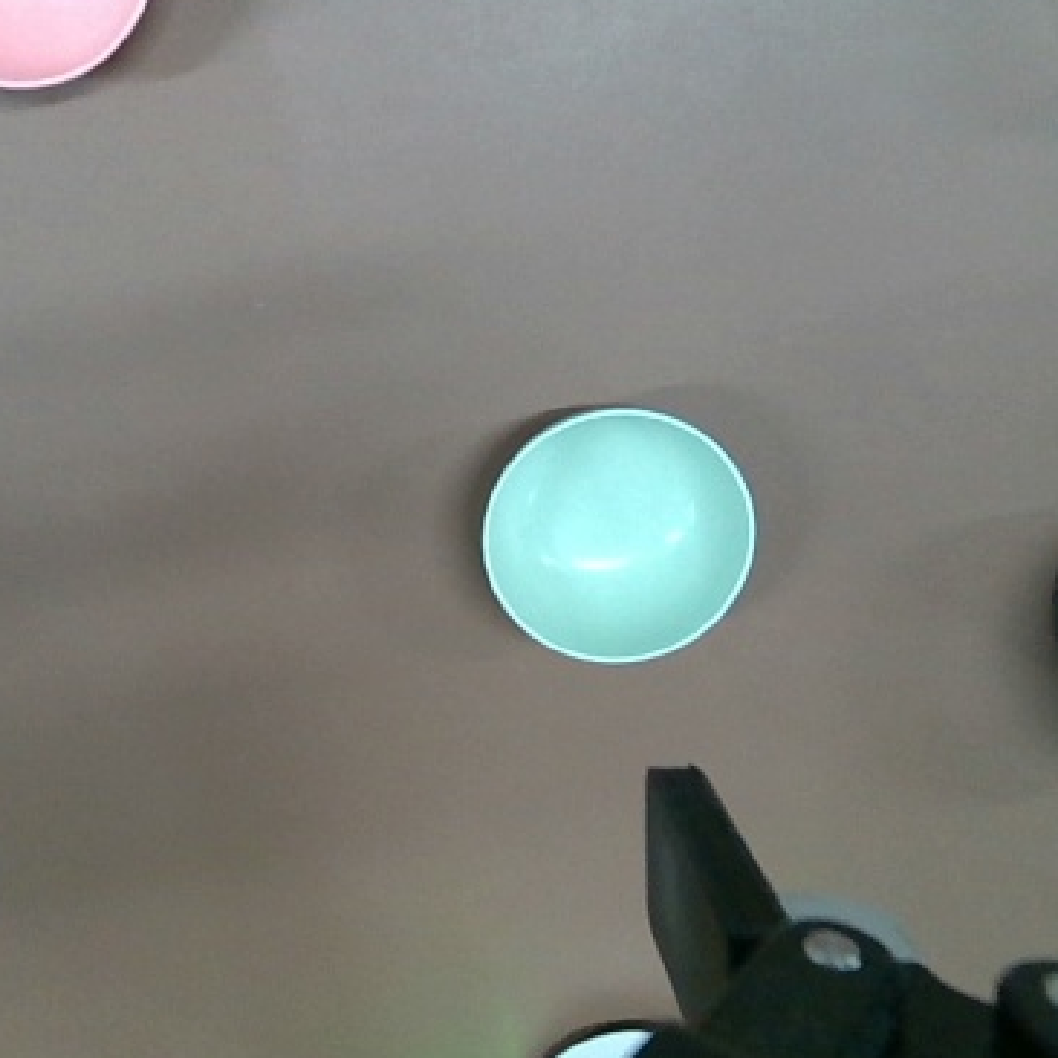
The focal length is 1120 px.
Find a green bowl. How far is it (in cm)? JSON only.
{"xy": [622, 510], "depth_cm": 60.5}
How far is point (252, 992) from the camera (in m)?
0.690
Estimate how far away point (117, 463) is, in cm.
61.2
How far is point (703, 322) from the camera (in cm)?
58.2
